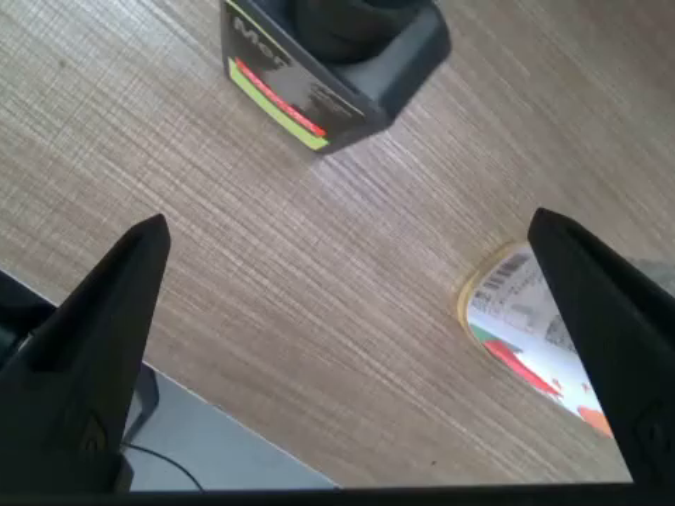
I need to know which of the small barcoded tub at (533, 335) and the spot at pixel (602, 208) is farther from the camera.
The spot at pixel (602, 208)

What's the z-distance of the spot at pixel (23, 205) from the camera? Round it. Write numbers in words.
Eighteen centimetres

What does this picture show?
Between two black gripper fingers is a brownish wood-grain surface with a black container at the top and a container with a barcoded label at the right, partly hidden by a finger.

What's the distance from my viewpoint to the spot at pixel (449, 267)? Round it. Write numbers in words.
Twenty-four centimetres

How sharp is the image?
It is a bit soft and grainy, with fine detail such as small print hard to read.

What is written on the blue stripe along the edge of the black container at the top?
The stripes on that black container are red and yellow-green, not blue.

